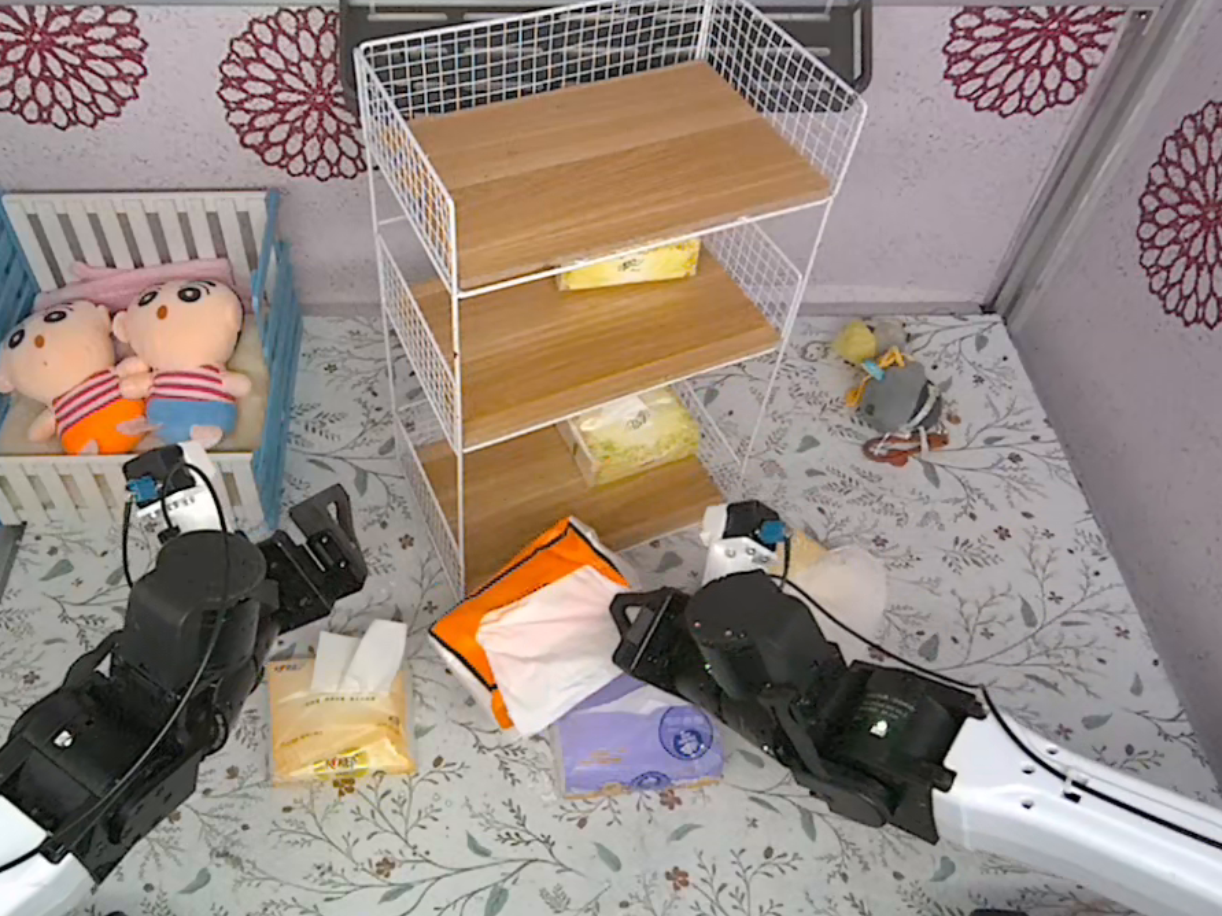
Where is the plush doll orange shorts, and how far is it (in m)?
(65, 359), 1.020 m
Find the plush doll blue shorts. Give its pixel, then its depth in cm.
(187, 336), 100.9 cm
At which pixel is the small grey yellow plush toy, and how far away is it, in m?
(893, 395), 1.086 m
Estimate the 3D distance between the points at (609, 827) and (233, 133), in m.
0.78
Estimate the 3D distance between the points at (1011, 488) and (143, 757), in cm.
93.6
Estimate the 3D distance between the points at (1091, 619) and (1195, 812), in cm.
56.7
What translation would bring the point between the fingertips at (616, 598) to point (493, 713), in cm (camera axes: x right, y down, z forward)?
-9.7, 8.3, -2.3
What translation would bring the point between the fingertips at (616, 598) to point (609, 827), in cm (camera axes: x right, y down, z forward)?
0.3, 20.5, 6.3
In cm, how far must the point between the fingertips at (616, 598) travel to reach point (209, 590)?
37.2
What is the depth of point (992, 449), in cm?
111.3
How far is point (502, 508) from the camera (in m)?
1.05
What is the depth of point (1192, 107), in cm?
96.3
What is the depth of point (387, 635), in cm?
86.2
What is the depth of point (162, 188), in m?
1.15
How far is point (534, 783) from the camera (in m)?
0.88
